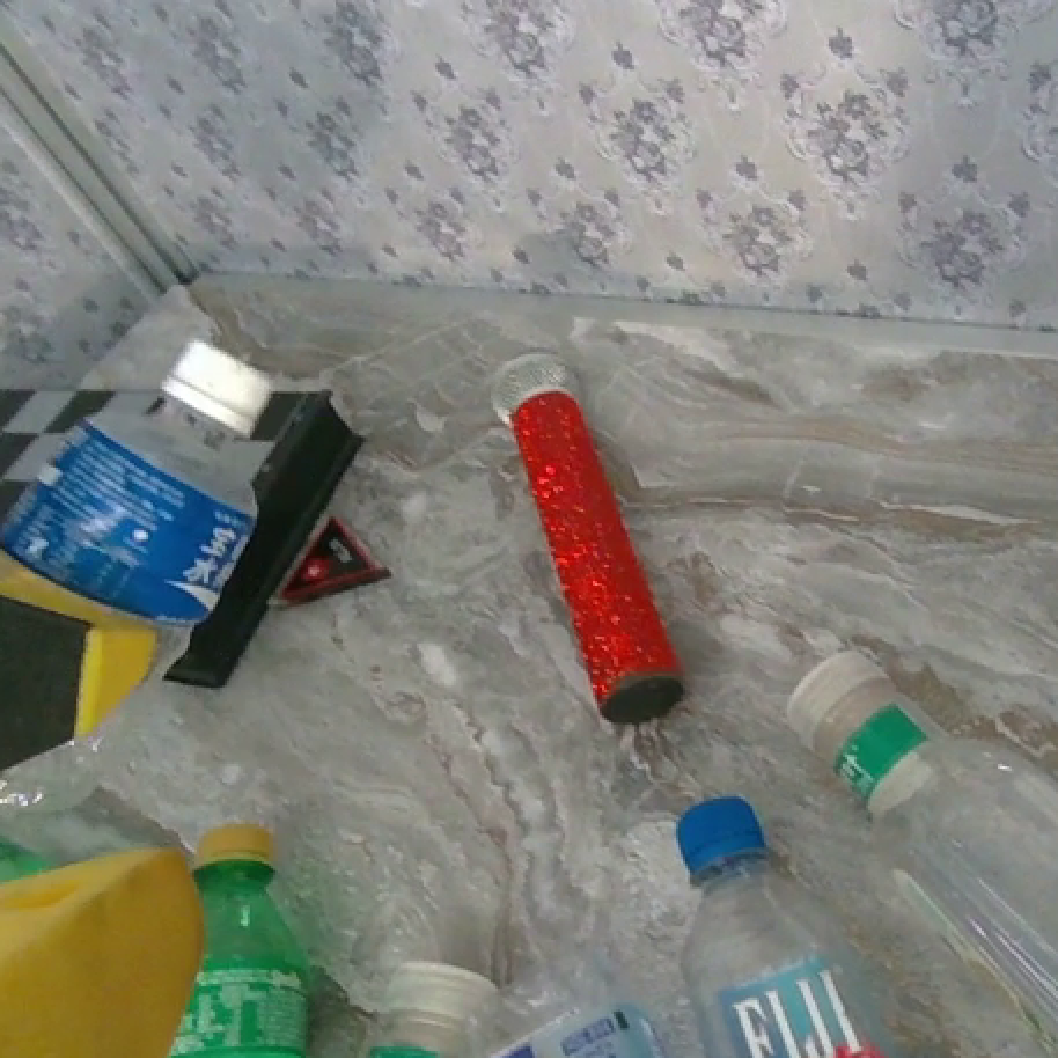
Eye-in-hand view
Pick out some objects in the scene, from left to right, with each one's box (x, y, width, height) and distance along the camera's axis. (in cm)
- red black triangular object: [278, 516, 111, 88]; 49.9 cm
- red glitter microphone: [493, 354, 190, 371]; 37.8 cm

